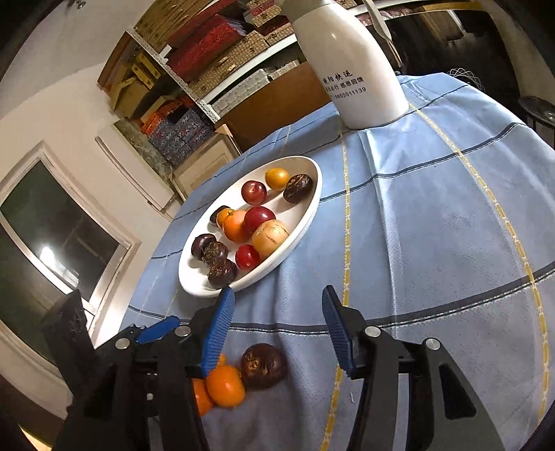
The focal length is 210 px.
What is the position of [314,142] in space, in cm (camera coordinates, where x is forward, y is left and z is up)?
(40.4, -7.2, 19.1)

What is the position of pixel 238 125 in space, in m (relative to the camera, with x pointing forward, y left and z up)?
(1.140, 0.240, 0.665)

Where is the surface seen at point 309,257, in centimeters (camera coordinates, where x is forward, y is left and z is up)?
(21.9, -3.1, -2.2)

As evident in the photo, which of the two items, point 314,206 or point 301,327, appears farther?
point 314,206

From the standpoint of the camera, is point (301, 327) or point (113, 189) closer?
point (301, 327)

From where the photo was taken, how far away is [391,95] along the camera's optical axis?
26.0 cm

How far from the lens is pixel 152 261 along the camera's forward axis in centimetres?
55.5

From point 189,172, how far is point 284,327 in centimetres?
145.2

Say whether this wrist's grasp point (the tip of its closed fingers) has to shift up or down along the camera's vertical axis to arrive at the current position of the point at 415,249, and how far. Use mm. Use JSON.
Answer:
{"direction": "up", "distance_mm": 26}

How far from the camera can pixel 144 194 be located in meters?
1.324

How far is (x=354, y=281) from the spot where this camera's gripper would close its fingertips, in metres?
0.075

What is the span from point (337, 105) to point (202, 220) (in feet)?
1.090

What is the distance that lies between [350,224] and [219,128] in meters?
1.206

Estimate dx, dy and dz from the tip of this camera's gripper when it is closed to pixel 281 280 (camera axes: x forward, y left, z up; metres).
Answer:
(0.087, -0.001, -0.009)

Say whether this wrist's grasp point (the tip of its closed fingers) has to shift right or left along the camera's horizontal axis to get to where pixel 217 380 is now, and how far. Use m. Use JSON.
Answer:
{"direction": "left", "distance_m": 0.052}

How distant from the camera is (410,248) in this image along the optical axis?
154 millimetres

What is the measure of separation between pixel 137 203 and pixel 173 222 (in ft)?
3.029

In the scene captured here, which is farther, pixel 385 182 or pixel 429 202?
pixel 385 182

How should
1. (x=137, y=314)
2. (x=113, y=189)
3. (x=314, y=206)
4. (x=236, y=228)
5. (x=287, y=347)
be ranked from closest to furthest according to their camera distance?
(x=287, y=347) < (x=314, y=206) < (x=236, y=228) < (x=137, y=314) < (x=113, y=189)

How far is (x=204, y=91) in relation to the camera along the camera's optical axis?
39.42 inches

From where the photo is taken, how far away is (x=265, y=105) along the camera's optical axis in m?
1.036

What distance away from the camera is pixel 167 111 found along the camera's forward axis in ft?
4.187

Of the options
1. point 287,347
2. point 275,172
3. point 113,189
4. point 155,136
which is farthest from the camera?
point 155,136

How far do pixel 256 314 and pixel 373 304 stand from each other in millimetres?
118

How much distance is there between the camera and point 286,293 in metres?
0.202

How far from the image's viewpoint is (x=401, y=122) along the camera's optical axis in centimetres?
27.0

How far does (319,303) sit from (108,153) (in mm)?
1684
